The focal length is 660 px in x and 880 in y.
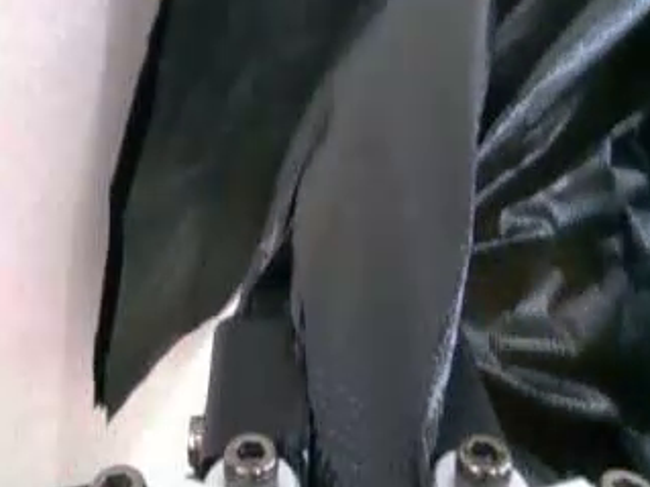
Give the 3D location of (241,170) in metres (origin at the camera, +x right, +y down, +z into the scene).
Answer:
(-0.047, -0.030, 0.372)

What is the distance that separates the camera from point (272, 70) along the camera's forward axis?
358mm

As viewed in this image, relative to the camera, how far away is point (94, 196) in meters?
0.363

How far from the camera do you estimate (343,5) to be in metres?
0.369

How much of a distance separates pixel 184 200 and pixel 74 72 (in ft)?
0.234

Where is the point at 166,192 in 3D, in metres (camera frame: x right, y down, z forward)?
(-0.079, -0.018, 0.324)

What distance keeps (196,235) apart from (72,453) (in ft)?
0.620

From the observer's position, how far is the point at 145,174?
0.305 metres

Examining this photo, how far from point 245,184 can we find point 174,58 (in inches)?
4.26

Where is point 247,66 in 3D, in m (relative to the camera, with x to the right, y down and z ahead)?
(-0.040, -0.067, 0.338)

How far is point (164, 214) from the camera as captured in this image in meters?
0.331

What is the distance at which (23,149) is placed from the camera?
325mm

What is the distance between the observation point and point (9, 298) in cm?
36.4

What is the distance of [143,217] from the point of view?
0.319 m

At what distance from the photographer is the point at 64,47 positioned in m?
0.310
